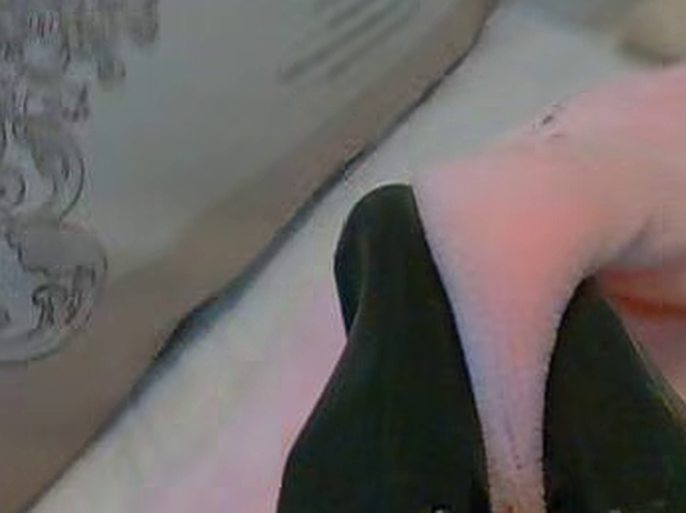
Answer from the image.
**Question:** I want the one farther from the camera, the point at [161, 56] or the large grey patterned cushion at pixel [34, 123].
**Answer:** The point at [161, 56].

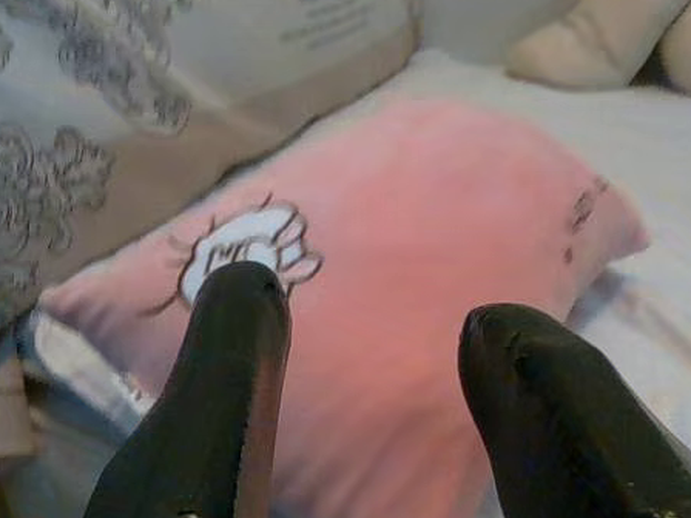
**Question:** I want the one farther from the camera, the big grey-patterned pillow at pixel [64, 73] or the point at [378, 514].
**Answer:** The big grey-patterned pillow at pixel [64, 73].

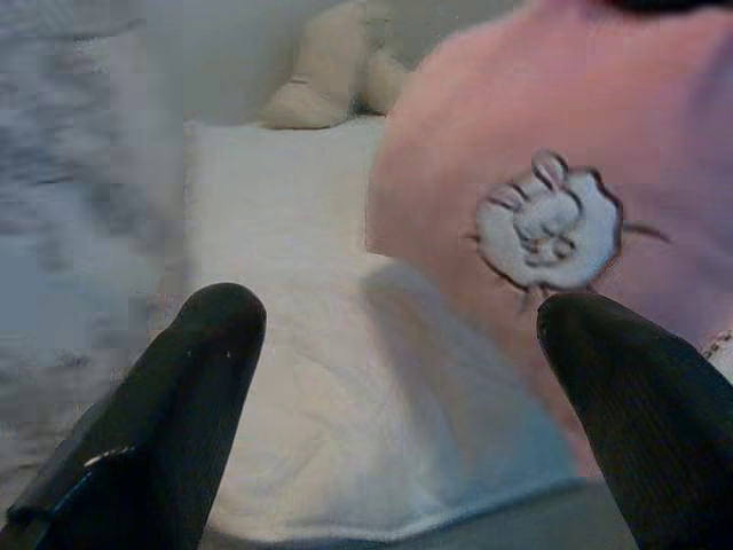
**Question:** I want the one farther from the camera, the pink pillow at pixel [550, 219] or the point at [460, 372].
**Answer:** The point at [460, 372].

